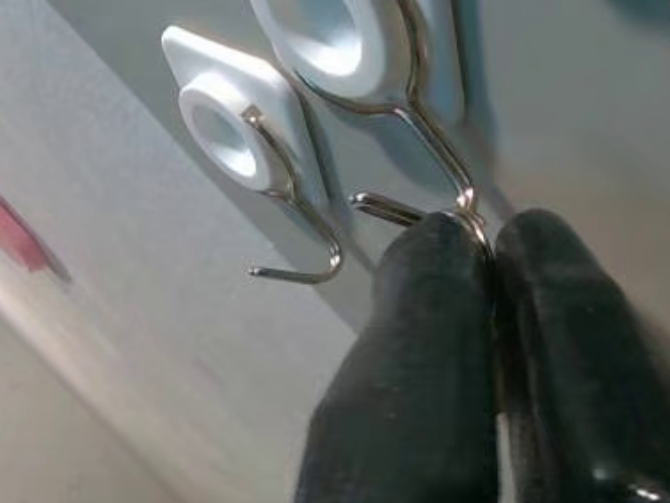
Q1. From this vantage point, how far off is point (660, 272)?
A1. roughly 102 mm

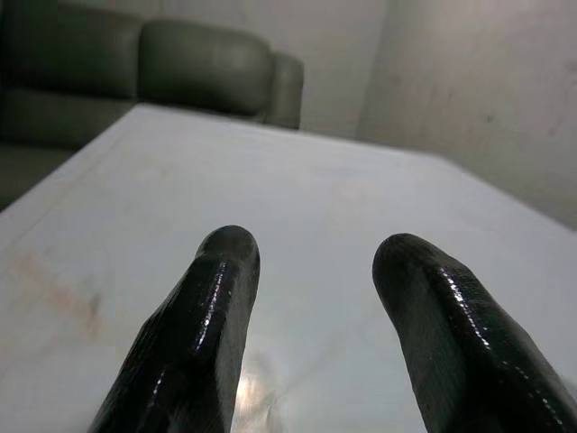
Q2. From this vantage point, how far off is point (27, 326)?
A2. roughly 217 mm

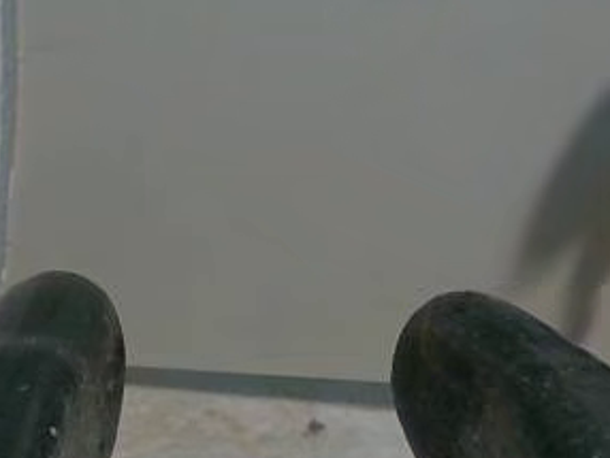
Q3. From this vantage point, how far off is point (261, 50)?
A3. roughly 202 mm

